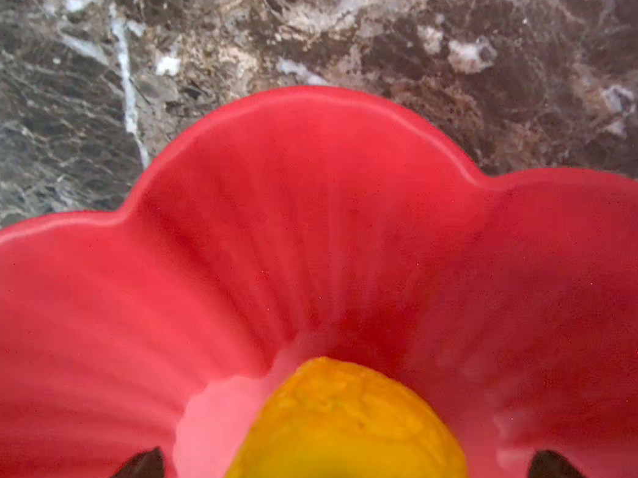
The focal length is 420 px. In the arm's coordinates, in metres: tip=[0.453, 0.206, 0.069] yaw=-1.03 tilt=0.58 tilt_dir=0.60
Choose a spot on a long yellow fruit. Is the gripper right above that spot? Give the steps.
Long yellow fruit: pixel (344, 474)
Going straight down, the gripper lands at: (338, 469)
Error right in the image ≈ 0.001 m
Error up in the image ≈ 0.005 m
Image right, in the arm's axes = (cos(yaw), sin(yaw)) = (cos(-1.03), sin(-1.03)) = (0.515, -0.857)
Image up, in the arm's axes = (-sin(yaw), cos(yaw)) = (0.857, 0.515)
Move = error right × image right + error up × image up = 0.001 × (0.515, -0.857) + 0.005 × (0.857, 0.515) = (0.005, 0.002) m
Target = tip + move = (0.453, 0.206) + (0.005, 0.002) = (0.458, 0.208) m
Length of the move = √(0.005² + 0.002²) = 0.005 m
Lined up (within 0.02 m)? 0.005 < 0.02, so yes
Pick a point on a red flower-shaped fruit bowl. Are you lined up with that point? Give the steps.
Red flower-shaped fruit bowl: pixel (312, 230)
Going straight down, the gripper lands at: (338, 469)
Error right in the image ≈ -0.009 m
Error up in the image ≈ 0.053 m
Image right, in the arm's axes = (cos(yaw), sin(yaw)) = (cos(-1.03), sin(-1.03)) = (0.515, -0.857)
Image up, in the arm's axes = (-sin(yaw), cos(yaw)) = (0.857, 0.515)
Move = error right × image right + error up × image up = -0.009 × (0.515, -0.857) + 0.053 × (0.857, 0.515) = (0.041, 0.035) m
Target = tip + move = (0.453, 0.206) + (0.041, 0.035) = (0.494, 0.241) m
Length of the move = √(0.041² + 0.035²) = 0.054 m
Lined up (within 0.02 m)? 0.054 ≥ 0.02, so no
